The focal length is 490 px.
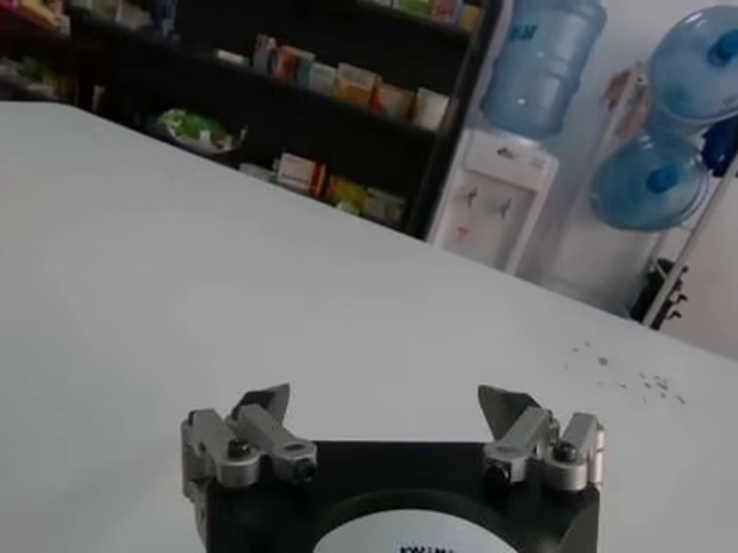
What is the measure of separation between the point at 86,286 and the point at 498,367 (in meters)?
0.327

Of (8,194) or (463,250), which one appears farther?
(463,250)

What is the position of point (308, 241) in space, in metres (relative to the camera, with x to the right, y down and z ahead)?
(-0.067, -0.039, 0.550)

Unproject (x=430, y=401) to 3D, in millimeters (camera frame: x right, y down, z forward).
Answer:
(43, 87, 343)

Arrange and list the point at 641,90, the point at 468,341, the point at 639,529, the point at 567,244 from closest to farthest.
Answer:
the point at 639,529 < the point at 468,341 < the point at 641,90 < the point at 567,244

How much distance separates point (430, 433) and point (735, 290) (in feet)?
6.266

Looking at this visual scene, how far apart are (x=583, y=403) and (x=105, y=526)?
0.345 metres

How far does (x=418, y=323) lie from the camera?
445mm

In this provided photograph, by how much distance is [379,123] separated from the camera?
1882mm

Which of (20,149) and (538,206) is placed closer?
(20,149)

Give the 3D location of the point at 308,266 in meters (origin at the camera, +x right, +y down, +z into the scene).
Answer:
(-0.060, -0.010, 0.487)

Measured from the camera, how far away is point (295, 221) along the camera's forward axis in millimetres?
594

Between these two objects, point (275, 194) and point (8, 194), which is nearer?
point (8, 194)

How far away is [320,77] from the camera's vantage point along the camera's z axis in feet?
5.996

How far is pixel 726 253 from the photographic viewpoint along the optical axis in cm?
171.9

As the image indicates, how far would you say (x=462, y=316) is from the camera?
0.484 meters

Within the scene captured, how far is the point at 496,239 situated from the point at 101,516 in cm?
147.9

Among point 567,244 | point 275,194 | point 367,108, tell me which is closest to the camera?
point 275,194

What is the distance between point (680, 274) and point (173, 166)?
160.6cm

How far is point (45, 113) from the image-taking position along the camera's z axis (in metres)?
0.719

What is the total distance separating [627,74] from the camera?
1377mm

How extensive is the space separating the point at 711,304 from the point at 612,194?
0.735m

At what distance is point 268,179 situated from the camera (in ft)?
6.189
